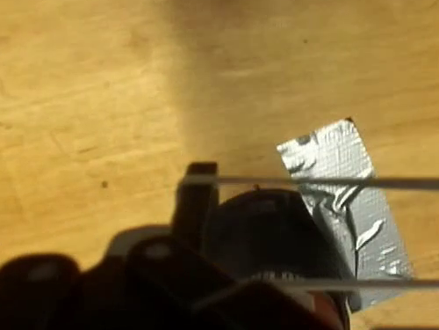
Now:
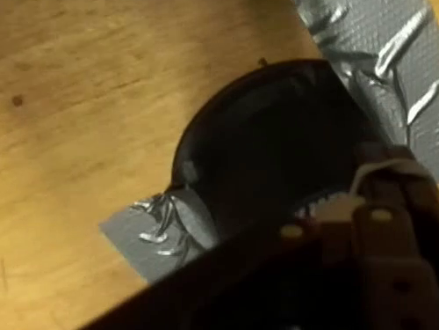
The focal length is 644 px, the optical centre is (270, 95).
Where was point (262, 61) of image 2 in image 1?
[256, 185]
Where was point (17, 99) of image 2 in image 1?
[104, 183]
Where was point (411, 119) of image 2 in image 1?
[359, 245]
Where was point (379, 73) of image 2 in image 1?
[336, 208]
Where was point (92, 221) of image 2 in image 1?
hidden
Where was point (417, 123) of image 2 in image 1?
[364, 249]
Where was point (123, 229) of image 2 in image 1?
hidden
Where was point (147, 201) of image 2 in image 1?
hidden
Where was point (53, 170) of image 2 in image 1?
[116, 233]
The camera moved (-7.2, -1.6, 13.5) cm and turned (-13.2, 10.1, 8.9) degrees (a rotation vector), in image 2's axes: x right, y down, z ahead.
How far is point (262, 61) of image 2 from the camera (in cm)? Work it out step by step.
Match in image 1: (256, 185)
Lens distortion: small
Corrected for the turn = (256, 185) rotated by (13.2, -10.1, -8.9) degrees = (144, 46)
Shift in x = 144 - 262 = -118 px
Pixels from centre = 144 - 270 = -126 px
Depth = (focal length · move right - pixels from centre · move ahead) / shift = (644 · (-7.2) - (-126) · 13.5) / (-118) = (-4636.8 - (-1701)) / (-118) = -2935.8 / (-118) = 24.9 cm
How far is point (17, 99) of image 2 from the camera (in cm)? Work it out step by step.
Match in image 1: (104, 183)
Lens distortion: small
Corrected for the turn = (104, 183) rotated by (13.2, -10.1, -8.9) degrees = (-17, 70)
Shift in x = -17 - 17 = -34 px
Pixels from centre = -17 - 270 = -287 px
Depth = (focal length · move right - pixels from centre · move ahead) / shift = (644 · (-7.2) - (-287) · 13.5) / (-34) = (-4636.8 - (-3874.5)) / (-34) = -762.3 / (-34) = 22.4 cm
